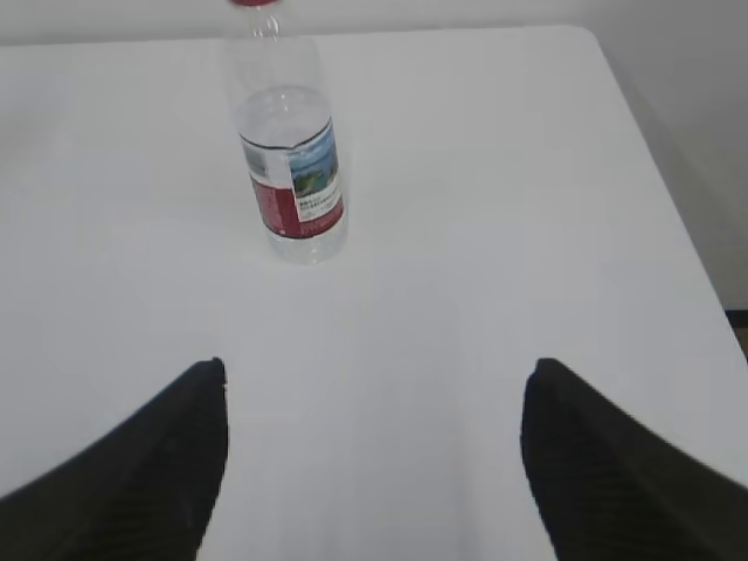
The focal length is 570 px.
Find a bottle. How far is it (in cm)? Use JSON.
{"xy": [282, 113], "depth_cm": 33.4}
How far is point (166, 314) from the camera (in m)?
0.404
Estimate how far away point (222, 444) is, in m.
0.114
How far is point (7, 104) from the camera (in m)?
0.547
